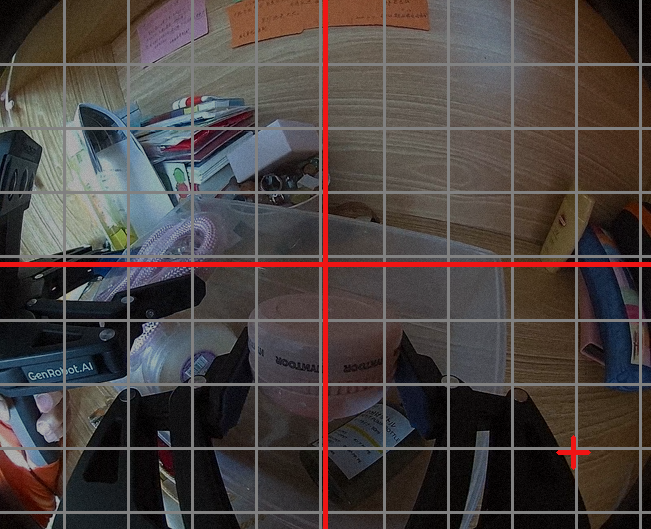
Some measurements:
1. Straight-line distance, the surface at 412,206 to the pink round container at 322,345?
24 centimeters.
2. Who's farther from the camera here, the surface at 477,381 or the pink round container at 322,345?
The surface at 477,381.
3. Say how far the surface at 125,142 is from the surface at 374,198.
28 centimeters.
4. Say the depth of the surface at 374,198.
28 centimeters.
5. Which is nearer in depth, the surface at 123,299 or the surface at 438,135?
The surface at 123,299.
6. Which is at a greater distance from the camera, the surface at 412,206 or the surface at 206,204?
The surface at 412,206.
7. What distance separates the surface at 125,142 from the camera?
16 centimeters.
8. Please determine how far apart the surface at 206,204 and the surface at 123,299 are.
14 centimeters.
